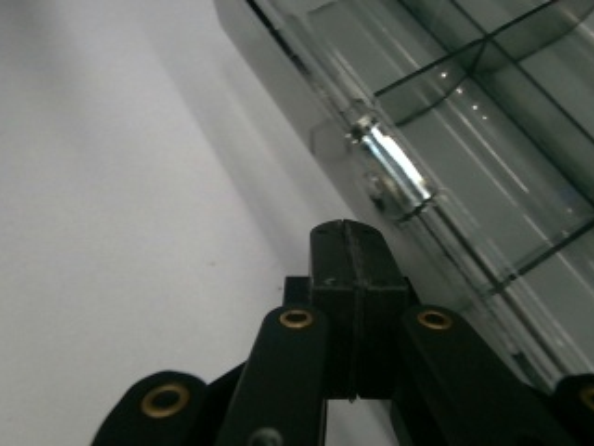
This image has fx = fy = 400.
Let me know the depth of pixel <483, 170>. Answer in a sentence. Answer: Pixel <483, 170> sits about 13.1 cm away.
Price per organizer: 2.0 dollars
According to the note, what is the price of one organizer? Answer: One organizer costs 2.0 dollars.
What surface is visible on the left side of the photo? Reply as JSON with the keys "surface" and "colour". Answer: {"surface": "plain, smooth surface", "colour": "pale grey or white"}
How far off is pixel <483, 170> from the small metal latch near <390, 170>? Tell me briefly. Answer: Approximately 6.6 cm.
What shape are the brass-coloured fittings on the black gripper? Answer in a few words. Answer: Round, like small rings
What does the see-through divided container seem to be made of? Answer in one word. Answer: Plastic
